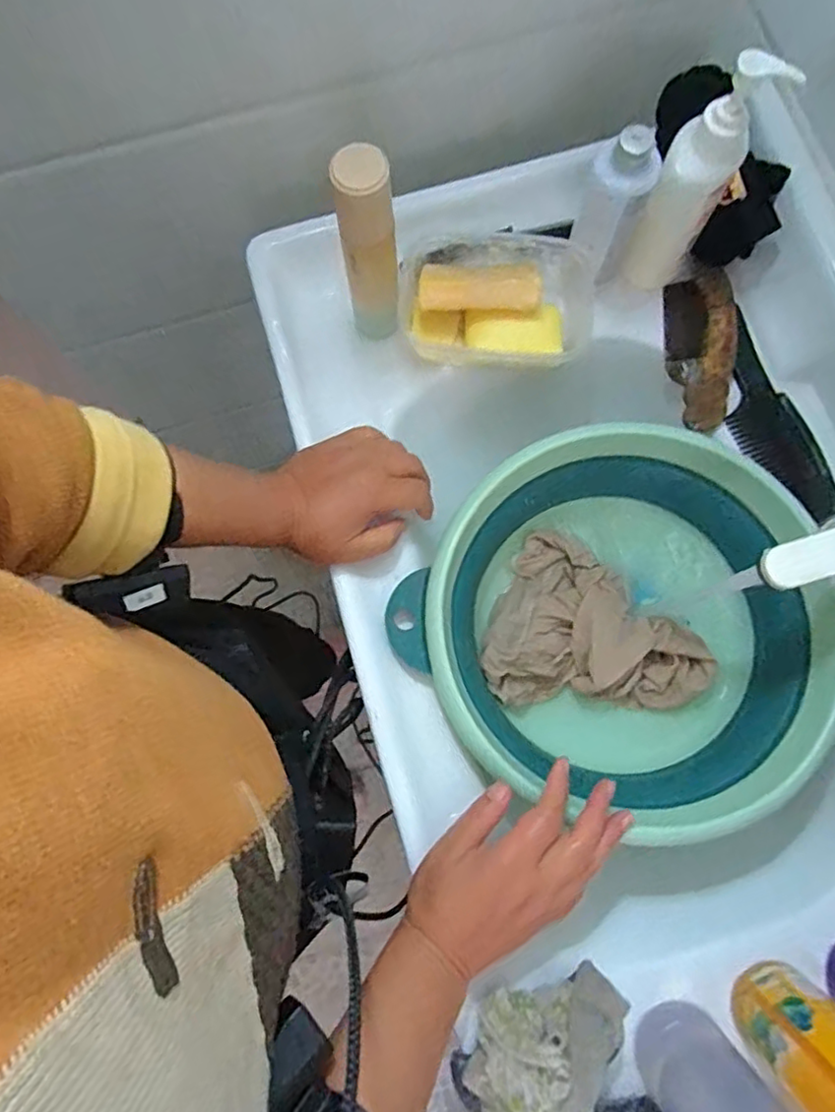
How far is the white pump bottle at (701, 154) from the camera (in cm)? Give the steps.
Edges: (774, 55), (627, 283)
Real size parallel to the image plane: about 19.9 cm
Size in pixels = sqrt((774 - 627)^2 + (283 - 55)^2) = 271 px
Focal length: about 630 px
Distance from the camera = focal length * real size / size in pixels = 630 * 19.9 / 271 = 46.3 cm
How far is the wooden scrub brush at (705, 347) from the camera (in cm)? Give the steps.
Edges: (699, 263), (703, 433)
Real size parallel to the image plane: about 14.8 cm
Size in pixels = sqrt((703 - 699)^2 + (433 - 263)^2) = 170 px
Distance from the camera = focal length * real size / size in pixels = 630 * 14.8 / 170 = 54.8 cm
